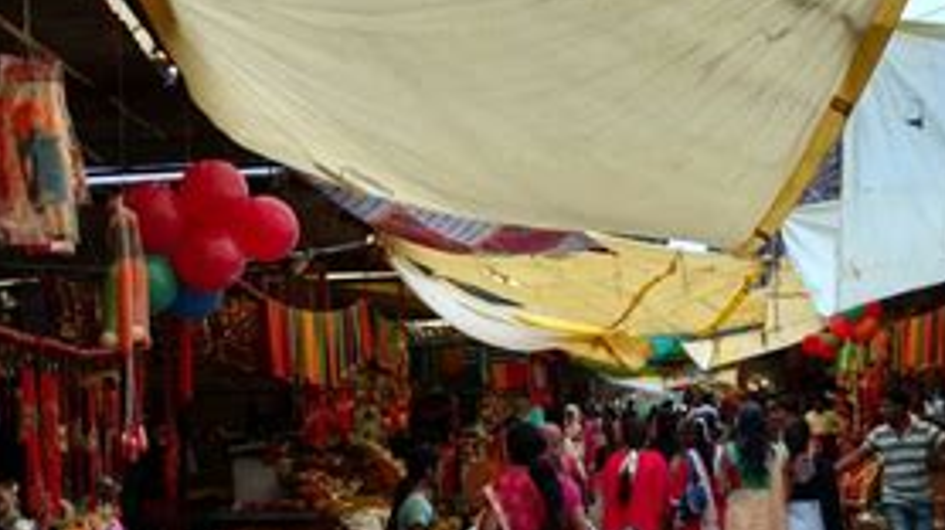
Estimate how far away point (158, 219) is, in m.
5.88
